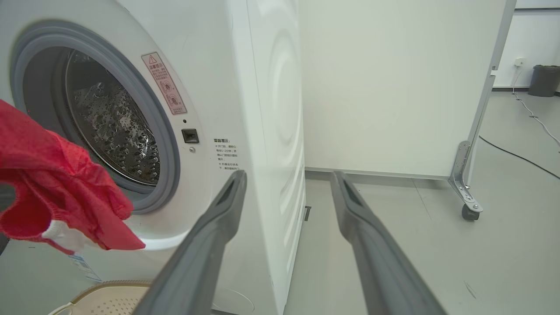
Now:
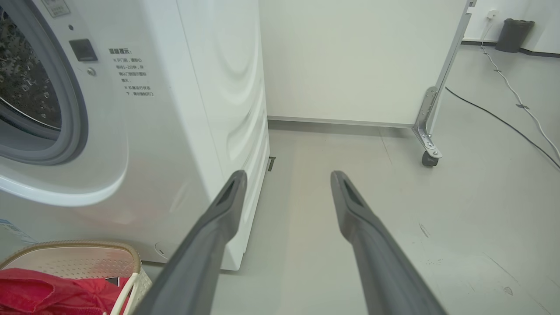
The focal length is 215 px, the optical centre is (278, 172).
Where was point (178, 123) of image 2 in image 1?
[253, 188]
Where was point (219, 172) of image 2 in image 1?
[273, 224]
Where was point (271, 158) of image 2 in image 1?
[307, 207]
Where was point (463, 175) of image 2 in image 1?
[508, 228]
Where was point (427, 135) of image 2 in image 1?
[464, 187]
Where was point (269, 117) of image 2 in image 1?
[306, 168]
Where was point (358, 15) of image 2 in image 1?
[387, 83]
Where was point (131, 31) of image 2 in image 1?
[232, 128]
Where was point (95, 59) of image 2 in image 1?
[197, 142]
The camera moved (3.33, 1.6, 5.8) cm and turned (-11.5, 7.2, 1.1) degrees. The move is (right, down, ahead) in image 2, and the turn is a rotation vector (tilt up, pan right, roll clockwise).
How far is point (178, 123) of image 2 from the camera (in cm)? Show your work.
Match in image 1: (253, 188)
Lens distortion: small
With the camera's turn undone = (253, 188) rotated by (11.5, -7.2, -1.1) degrees = (225, 145)
Shift in x = 225 - 178 = 47 px
Pixels from centre = 225 - 278 = -53 px
Depth = (focal length * move right - pixels from centre * move ahead) / shift = (215 * 3.33 - (-53) * 5.8) / 47 = (715.95 - (-307.4)) / 47 = 1023.35 / 47 = 21.8 cm
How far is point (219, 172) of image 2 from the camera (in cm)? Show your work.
Match in image 1: (273, 224)
Lens distortion: small
With the camera's turn undone = (273, 224) rotated by (11.5, -7.2, -1.1) degrees = (247, 180)
Shift in x = 247 - 219 = 28 px
Pixels from centre = 247 - 278 = -31 px
Depth = (focal length * move right - pixels from centre * move ahead) / shift = (215 * 3.33 - (-31) * 5.8) / 28 = (715.95 - (-179.8)) / 28 = 895.75 / 28 = 32.0 cm
